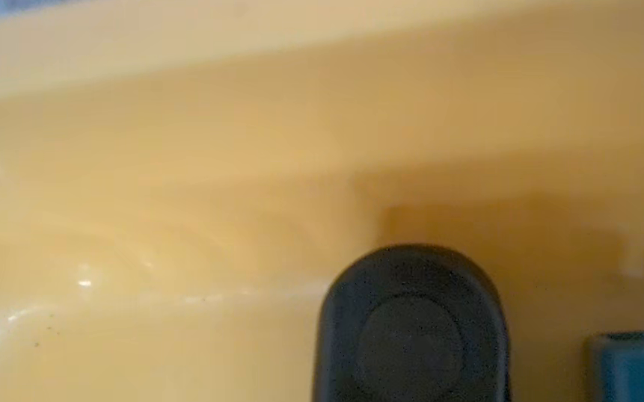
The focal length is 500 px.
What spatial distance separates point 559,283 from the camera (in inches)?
3.50

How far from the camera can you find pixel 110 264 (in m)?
0.115

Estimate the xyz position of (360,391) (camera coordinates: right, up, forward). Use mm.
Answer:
(6, -28, 75)

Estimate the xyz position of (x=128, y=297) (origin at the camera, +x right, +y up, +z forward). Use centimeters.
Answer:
(-4.2, -2.1, 12.0)

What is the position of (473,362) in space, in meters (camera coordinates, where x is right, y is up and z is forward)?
(0.023, -0.023, 0.072)

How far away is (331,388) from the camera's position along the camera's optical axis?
0.077 meters

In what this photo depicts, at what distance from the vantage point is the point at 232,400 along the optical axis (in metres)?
0.112

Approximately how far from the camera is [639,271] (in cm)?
8.4

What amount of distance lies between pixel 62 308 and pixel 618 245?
0.396 ft

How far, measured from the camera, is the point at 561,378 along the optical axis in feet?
0.284

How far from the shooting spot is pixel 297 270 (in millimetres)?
105

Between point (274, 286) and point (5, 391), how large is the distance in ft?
0.239

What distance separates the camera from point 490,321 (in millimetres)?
72

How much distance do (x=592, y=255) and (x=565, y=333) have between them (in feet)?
0.049

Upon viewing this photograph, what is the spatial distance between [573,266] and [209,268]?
0.241 ft

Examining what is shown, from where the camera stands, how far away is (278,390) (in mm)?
108
